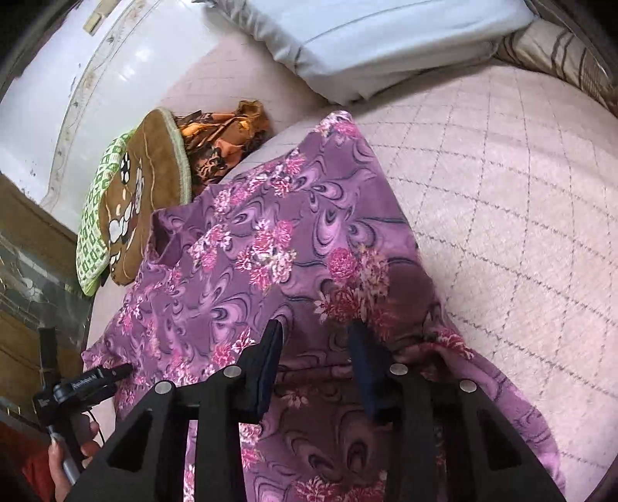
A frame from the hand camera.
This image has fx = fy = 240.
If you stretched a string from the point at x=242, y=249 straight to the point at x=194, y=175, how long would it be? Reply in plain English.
The vector from the point at x=242, y=249 to the point at x=194, y=175 has a length of 21.4 centimeters.
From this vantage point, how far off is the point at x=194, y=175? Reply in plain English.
From where the picture was taken, the point at x=194, y=175 is about 31.4 centimeters away.
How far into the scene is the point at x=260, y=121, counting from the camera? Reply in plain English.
Looking through the camera, the point at x=260, y=121 is about 32.0 centimeters away.
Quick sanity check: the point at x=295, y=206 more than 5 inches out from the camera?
yes
